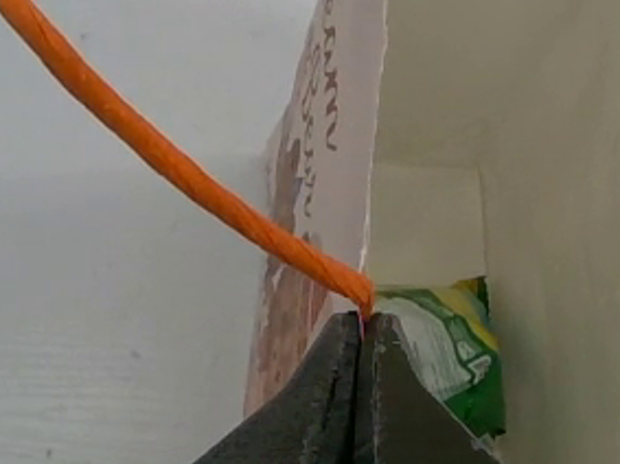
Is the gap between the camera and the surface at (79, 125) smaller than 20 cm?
No
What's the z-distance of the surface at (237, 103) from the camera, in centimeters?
About 44.2 cm
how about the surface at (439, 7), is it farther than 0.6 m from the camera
No
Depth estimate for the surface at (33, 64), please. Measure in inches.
About 17.2 in
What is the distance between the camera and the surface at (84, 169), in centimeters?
About 42.1 cm
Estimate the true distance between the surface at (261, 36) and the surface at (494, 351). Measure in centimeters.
About 20.7 cm
